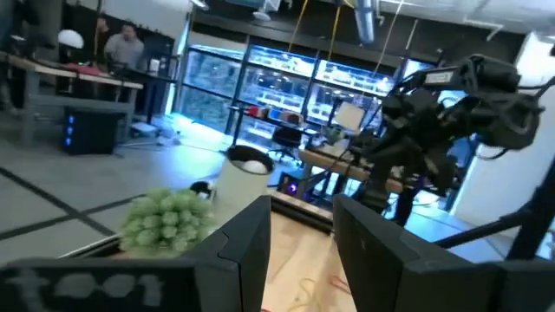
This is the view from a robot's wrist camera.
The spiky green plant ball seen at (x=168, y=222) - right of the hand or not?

No.

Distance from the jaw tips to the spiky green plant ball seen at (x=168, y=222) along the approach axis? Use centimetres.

24.3 centimetres.

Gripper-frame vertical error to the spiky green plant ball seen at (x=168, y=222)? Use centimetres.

16.3 centimetres down.

